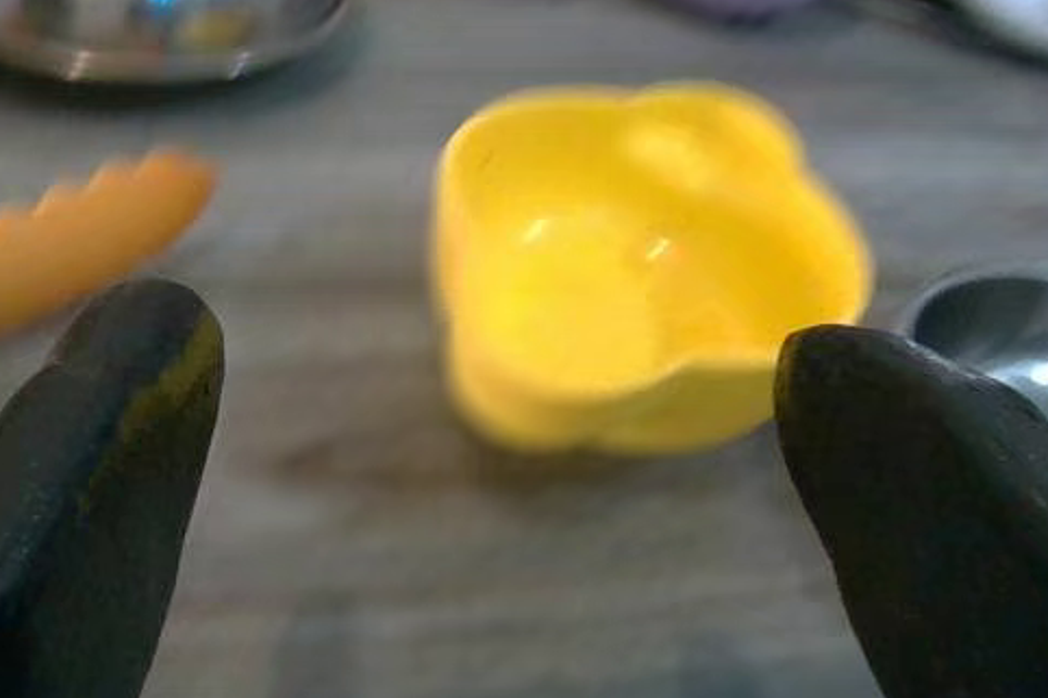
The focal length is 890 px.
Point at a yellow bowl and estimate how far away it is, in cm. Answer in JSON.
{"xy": [638, 244], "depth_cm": 26.8}
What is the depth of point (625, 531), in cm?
22.3
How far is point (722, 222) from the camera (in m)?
0.26
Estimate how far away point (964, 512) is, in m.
0.07
